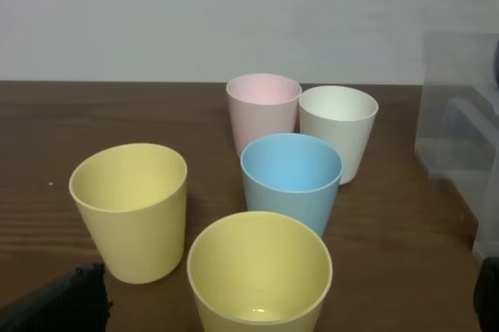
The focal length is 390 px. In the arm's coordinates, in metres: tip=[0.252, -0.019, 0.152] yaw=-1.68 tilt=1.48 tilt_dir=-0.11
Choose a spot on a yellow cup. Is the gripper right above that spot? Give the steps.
Yellow cup: at (129, 180)
Spot straight below the gripper: below the image
Offset right in the image ≈ -0.110 m
Offset up in the image ≈ 0.172 m
Image right, in the arm's axes = (cos(yaw), sin(yaw)) = (cos(-1.68), sin(-1.68)) = (-0.109, -0.994)
Image up, in the arm's axes = (-sin(yaw), cos(yaw)) = (0.994, -0.109)
Move = offset right × image right + offset up × image up = -0.110 × (-0.109, -0.994) + 0.172 × (0.994, -0.109) = (0.183, 0.091) m
Goal = tip + move = (0.252, -0.019) + (0.183, 0.091) = (0.435, 0.072) m
Distance to move = √(0.183² + 0.091²) = 0.204 m
Lined up (within 0.02 m)? 0.204 ≥ 0.02, so no
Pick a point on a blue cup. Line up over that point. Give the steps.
Blue cup: at (289, 161)
Spot straight below the gripper: below the image
Offset right in the image ≈ 0.012 m
Offset up in the image ≈ 0.203 m
Image right, in the arm's axes = (cos(yaw), sin(yaw)) = (cos(-1.68), sin(-1.68)) = (-0.109, -0.994)
Image up, in the arm's axes = (-sin(yaw), cos(yaw)) = (0.994, -0.109)
Move = offset right × image right + offset up × image up = 0.012 × (-0.109, -0.994) + 0.203 × (0.994, -0.109) = (0.200, -0.034) m
Goal = tip + move = (0.252, -0.019) + (0.200, -0.034) = (0.452, -0.053) m
Distance to move = √(0.200² + (-0.034)²) = 0.203 m
Lined up before moving (within 0.02 m)? 0.203 ≥ 0.02, so no
